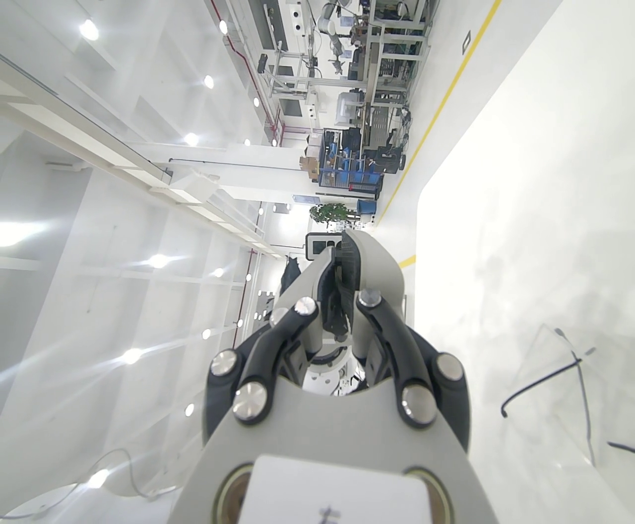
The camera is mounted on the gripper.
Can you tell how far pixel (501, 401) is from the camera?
It's roughly 25.5 cm from the lens.

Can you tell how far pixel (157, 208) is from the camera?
It's roughly 501.3 cm from the lens.

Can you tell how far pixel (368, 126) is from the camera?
It's roughly 390.2 cm from the lens.

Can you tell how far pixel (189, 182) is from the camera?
It's roughly 494.0 cm from the lens.

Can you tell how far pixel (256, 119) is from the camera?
It's roughly 663.2 cm from the lens.

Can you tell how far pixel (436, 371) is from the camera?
It's roughly 6.8 cm from the lens.

